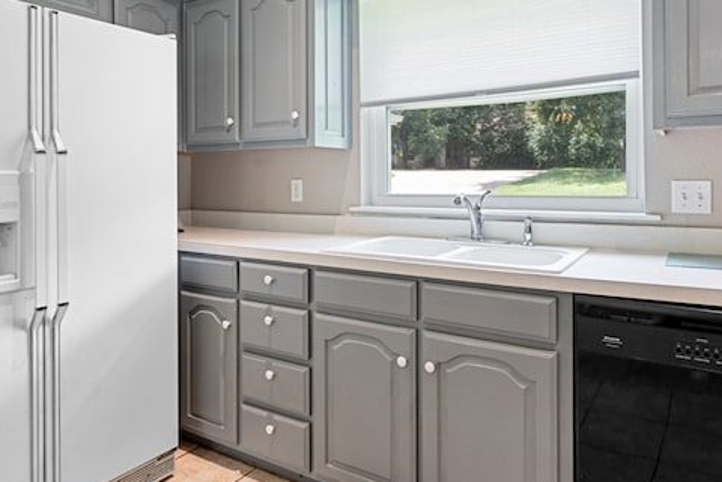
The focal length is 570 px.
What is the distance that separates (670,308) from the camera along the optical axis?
4.74 ft

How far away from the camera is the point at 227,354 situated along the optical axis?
230cm

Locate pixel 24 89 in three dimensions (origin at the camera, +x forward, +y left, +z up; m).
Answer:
(1.66, 1.01, 0.45)

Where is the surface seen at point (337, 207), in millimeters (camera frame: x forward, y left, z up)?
(2783, 116, 166)

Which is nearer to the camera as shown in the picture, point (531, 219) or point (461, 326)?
point (461, 326)

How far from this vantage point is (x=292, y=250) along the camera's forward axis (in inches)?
82.6

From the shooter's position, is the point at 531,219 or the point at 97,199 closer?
the point at 97,199

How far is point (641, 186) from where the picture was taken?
2109 millimetres

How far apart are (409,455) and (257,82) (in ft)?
5.75

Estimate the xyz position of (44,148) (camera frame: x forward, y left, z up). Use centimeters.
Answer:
(169, 96, 28)

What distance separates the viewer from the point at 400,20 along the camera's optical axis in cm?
256

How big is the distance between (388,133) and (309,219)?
576 mm

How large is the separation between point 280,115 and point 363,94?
41cm

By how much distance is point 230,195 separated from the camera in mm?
3177

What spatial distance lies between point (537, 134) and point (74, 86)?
5.67 ft

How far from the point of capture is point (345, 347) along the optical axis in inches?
77.8

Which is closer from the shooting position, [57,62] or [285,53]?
[57,62]

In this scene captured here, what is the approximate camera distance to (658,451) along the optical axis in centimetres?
150

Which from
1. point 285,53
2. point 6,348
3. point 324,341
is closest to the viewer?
point 6,348

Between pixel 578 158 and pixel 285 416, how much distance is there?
4.93ft

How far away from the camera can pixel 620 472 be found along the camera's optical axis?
5.06 ft

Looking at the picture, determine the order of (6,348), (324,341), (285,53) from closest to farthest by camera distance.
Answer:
(6,348)
(324,341)
(285,53)

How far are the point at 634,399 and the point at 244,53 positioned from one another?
2155 mm
